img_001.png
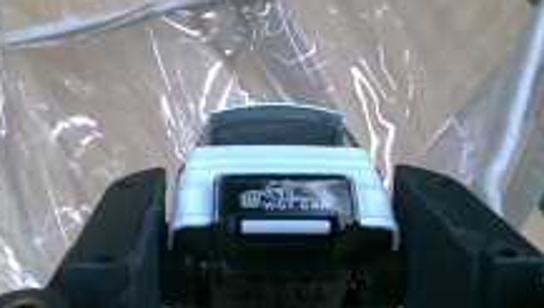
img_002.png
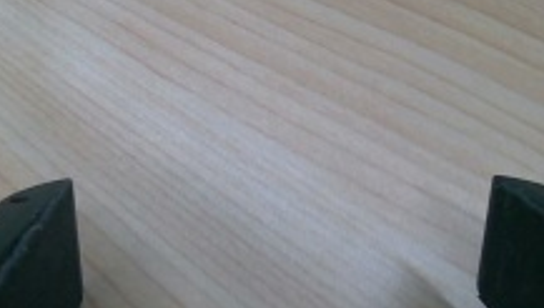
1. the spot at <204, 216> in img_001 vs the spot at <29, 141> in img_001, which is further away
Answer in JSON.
{"result": "spot at <29, 141> in img_001"}
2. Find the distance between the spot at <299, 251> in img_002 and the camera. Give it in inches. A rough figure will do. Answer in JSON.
{"result_in": 4}
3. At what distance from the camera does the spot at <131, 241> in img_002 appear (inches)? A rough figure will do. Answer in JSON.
{"result_in": 4}
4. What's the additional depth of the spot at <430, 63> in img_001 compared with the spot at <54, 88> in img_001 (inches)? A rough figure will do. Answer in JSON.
{"result_in": 3}
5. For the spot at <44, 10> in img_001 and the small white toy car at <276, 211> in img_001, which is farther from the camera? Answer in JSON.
{"result": "spot at <44, 10> in img_001"}
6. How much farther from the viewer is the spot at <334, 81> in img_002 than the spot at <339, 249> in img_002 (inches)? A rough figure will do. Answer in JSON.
{"result_in": 1}
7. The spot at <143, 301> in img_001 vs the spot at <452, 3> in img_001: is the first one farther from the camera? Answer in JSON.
{"result": false}
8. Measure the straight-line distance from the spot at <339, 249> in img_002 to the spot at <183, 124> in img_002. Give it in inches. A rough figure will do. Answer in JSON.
{"result_in": 2}
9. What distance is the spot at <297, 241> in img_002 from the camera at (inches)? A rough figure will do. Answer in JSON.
{"result_in": 4}
